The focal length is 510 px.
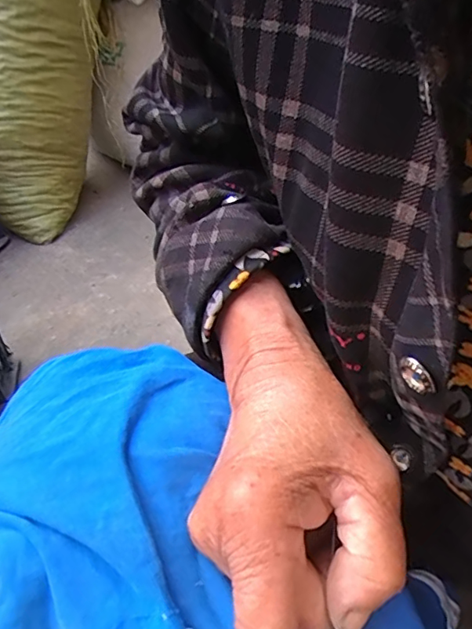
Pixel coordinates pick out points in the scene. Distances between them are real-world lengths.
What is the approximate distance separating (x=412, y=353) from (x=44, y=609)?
0.525 ft

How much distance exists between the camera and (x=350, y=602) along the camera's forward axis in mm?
173

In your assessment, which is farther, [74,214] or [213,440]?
[74,214]

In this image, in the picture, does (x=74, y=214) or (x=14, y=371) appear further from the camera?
(x=74, y=214)

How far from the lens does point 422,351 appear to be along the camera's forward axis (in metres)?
0.17

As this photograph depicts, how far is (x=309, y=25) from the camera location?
0.597 feet

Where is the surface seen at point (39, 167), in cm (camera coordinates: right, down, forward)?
(-39.5, -29.6, 99.4)

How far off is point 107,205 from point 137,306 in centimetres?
38.1

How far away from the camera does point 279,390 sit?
7.94 inches

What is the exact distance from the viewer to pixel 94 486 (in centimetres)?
20.9

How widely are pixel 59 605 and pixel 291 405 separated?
0.11 meters

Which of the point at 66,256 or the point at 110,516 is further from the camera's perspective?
the point at 66,256

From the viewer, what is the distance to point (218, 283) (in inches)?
9.60

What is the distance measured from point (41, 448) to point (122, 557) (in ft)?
0.20

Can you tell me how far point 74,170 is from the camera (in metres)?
1.07

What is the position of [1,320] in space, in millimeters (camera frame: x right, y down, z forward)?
(-393, 9, 849)

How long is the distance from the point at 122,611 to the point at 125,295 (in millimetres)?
738

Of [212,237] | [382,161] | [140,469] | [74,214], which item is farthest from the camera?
[74,214]

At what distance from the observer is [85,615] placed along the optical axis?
189mm

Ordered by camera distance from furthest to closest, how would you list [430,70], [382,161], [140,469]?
[140,469]
[382,161]
[430,70]

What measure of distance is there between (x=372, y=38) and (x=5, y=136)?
3.168 feet

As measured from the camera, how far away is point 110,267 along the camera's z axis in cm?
97.1

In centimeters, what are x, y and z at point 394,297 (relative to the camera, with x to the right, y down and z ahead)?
(5.5, -0.6, 17.8)
